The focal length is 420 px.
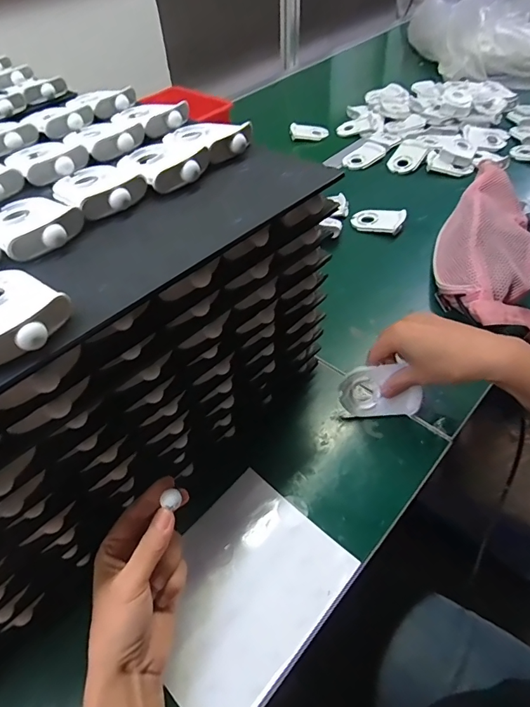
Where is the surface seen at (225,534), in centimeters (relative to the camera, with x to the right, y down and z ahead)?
(-4.0, 17.8, 40.8)

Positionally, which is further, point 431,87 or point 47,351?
point 431,87

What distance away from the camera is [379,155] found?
0.841 m

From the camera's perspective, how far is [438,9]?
1202 millimetres

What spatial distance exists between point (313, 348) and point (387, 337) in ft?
0.342

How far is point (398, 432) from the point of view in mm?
455

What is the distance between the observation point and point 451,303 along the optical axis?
0.566m

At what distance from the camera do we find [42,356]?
22.4cm

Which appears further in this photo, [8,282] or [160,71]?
[160,71]

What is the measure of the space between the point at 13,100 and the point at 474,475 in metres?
1.032

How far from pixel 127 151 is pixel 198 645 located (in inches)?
16.85

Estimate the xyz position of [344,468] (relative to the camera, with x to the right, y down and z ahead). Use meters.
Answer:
(0.081, 0.118, 0.434)

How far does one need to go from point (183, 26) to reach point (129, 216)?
133.0 centimetres

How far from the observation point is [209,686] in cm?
31.3

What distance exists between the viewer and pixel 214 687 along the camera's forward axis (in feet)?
1.026

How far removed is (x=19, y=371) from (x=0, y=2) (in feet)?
4.542

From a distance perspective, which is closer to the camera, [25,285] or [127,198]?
[25,285]

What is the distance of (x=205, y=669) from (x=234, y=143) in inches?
16.87

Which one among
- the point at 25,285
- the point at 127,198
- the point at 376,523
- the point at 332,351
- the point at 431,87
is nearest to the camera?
the point at 25,285

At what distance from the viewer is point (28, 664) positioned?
0.328 metres

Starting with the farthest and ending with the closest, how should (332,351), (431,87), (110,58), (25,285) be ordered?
(110,58), (431,87), (332,351), (25,285)

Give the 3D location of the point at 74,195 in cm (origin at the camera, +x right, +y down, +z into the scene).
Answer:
(-15.0, -12.4, 32.3)

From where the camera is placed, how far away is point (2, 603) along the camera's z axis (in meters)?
0.318
